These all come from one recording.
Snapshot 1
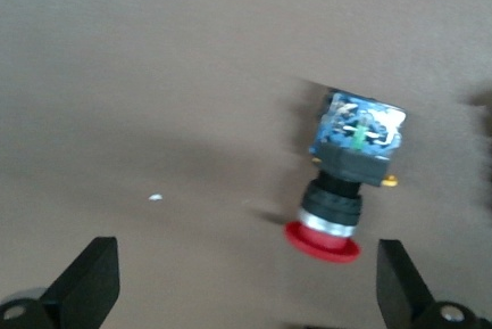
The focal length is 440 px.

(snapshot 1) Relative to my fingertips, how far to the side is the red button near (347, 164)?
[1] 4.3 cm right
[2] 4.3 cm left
1
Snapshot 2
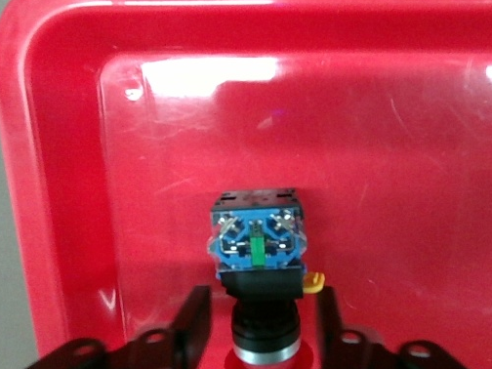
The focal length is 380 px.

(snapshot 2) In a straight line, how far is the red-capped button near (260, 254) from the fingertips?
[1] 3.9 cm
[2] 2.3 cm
1
